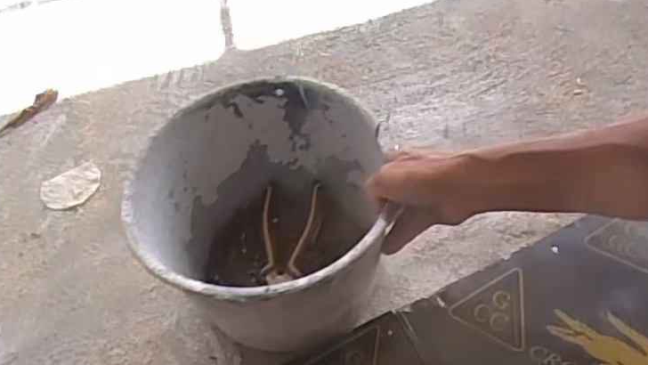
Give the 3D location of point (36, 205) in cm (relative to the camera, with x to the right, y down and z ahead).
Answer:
(-41.5, 3.3, 84.8)

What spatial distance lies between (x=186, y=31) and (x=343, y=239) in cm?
74.9

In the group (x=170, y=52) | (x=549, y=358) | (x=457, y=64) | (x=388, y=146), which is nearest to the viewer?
(x=549, y=358)

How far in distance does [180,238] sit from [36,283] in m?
0.244

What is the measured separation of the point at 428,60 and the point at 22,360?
714mm

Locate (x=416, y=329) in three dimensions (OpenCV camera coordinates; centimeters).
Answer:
(9.3, 14.9, 59.4)

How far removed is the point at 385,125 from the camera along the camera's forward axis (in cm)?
87.7

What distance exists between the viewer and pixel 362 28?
1020mm

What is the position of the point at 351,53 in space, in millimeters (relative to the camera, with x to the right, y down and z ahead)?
(46, -216, 987)

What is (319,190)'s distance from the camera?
72.9 centimetres

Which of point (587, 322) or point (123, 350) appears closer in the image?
point (587, 322)

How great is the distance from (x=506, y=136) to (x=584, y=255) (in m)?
0.253

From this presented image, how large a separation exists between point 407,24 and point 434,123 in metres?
0.238

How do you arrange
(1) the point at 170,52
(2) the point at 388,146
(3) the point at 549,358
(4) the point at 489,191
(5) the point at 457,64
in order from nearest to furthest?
1. (4) the point at 489,191
2. (3) the point at 549,358
3. (2) the point at 388,146
4. (5) the point at 457,64
5. (1) the point at 170,52

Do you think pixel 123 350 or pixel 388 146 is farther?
pixel 388 146

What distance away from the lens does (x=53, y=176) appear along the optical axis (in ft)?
2.867

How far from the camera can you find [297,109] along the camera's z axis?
688mm

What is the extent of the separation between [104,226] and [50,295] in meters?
0.113

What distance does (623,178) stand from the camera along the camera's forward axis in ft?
1.423

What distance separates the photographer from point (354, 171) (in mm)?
712

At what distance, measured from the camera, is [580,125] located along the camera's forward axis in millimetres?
827

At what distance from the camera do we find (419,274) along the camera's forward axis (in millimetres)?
706
